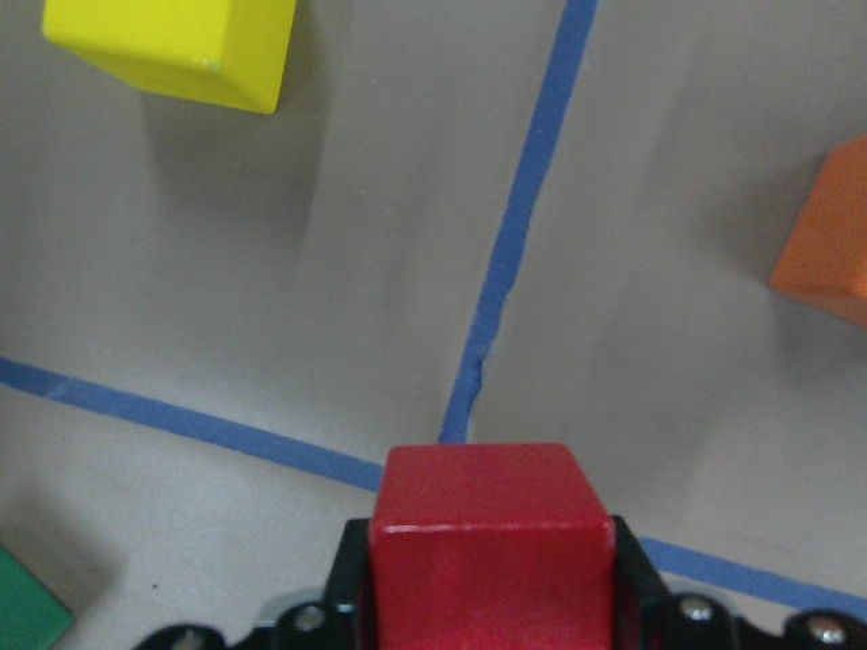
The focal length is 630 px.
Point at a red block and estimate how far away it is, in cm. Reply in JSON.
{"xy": [491, 528], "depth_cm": 12.7}
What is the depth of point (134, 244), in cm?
21.6
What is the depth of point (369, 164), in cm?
20.7
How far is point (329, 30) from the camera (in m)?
0.203
